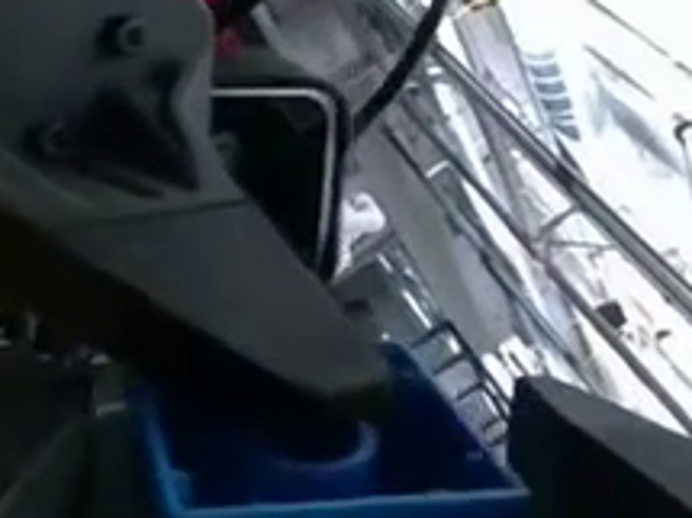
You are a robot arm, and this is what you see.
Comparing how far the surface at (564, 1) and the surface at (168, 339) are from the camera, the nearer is the surface at (168, 339).
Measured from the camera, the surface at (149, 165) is thirteen centimetres away.
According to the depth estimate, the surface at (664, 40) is four hundred fourteen centimetres from the camera.
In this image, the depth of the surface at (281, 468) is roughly ten centimetres.
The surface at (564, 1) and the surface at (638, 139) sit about sixty-five centimetres from each other.
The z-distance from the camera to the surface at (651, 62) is four hundred twenty-three centimetres.
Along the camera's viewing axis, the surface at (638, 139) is four hundred forty-nine centimetres out.
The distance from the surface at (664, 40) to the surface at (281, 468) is four hundred thirty centimetres.
